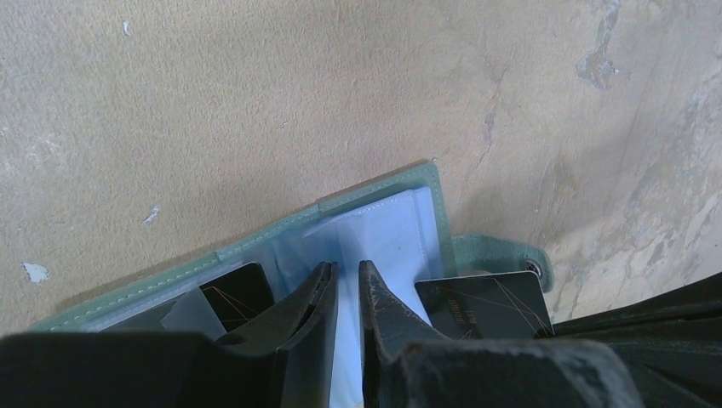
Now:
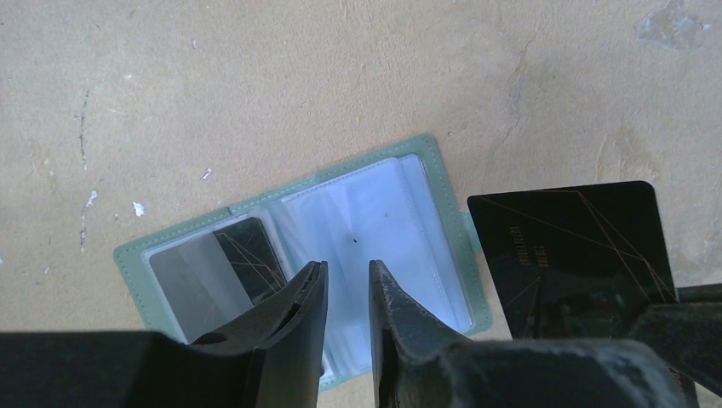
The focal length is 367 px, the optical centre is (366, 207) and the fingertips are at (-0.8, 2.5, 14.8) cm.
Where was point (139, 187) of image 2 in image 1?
[34, 240]
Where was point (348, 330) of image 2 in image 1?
[348, 366]
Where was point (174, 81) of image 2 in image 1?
[93, 81]
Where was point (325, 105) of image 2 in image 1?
[311, 126]
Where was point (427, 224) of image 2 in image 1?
[430, 255]
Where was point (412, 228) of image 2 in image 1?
[420, 258]
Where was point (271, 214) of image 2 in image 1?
[271, 255]
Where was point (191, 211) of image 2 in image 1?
[129, 266]
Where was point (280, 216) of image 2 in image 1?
[282, 255]
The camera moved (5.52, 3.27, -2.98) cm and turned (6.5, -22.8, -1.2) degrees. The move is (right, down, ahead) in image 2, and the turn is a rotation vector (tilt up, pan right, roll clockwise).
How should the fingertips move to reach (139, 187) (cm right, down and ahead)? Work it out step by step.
Same point in image 1: (34, 240)
Lens distortion: small
Corrected for the turn = (34, 240) rotated by (-6.5, 22.8, 1.2) degrees = (234, 267)
Parallax in x = 234 - 139 = 95 px
Pixels from centre = 234 - 366 = -132 px
Depth = (focal length · move right - pixels from centre · move ahead) / parallax = (367 · 5.52 - (-132) · (-2.98)) / 95 = (2025.84 - 393.36) / 95 = 1632.48 / 95 = 17.2 cm
Right of the camera = (x - centre x) · depth / focal length = (139 - 366) · 17.2 / 367 = -10.6 cm
Down from the camera = (y - centre y) · depth / focal length = (187 - 207) · 17.2 / 367 = -0.9 cm
Offset = (right, down, depth) - fingertips = (-10.6, -0.9, 17.2) - (-0.8, 2.5, 14.8) = (-9.8, -3.4, 2.4) cm
If I closed now, would that point be between the fingertips? no
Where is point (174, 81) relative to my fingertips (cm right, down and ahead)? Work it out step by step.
Same point in image 1: (93, 81)
Lens distortion: small
Corrected for the turn = (93, 81) rotated by (-6.5, 22.8, 1.2) degrees = (282, 140)
Parallax in x = 282 - 174 = 108 px
Pixels from centre = 282 - 366 = -84 px
Depth = (focal length · move right - pixels from centre · move ahead) / parallax = (367 · 5.52 - (-84) · (-2.98)) / 108 = (2025.84 - 250.32) / 108 = 1775.52 / 108 = 16.4 cm
Right of the camera = (x - centre x) · depth / focal length = (174 - 366) · 16.4 / 367 = -8.6 cm
Down from the camera = (y - centre y) · depth / focal length = (81 - 207) · 16.4 / 367 = -5.6 cm
Offset = (right, down, depth) - fingertips = (-8.6, -5.6, 16.4) - (-0.8, 2.5, 14.8) = (-7.8, -8.1, 1.6) cm
If I closed now, would that point be between the fingertips? no
